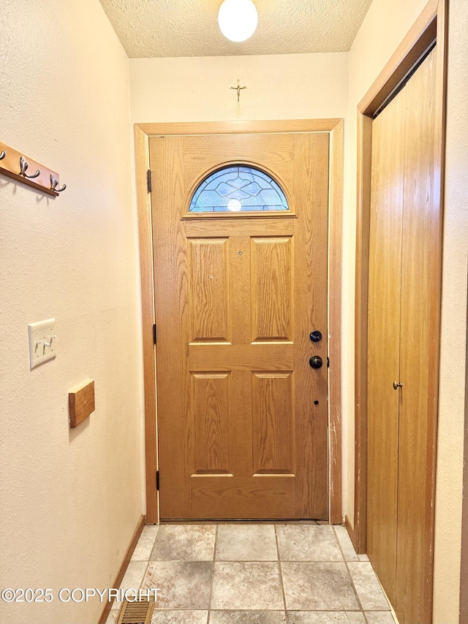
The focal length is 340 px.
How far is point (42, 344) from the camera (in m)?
0.952
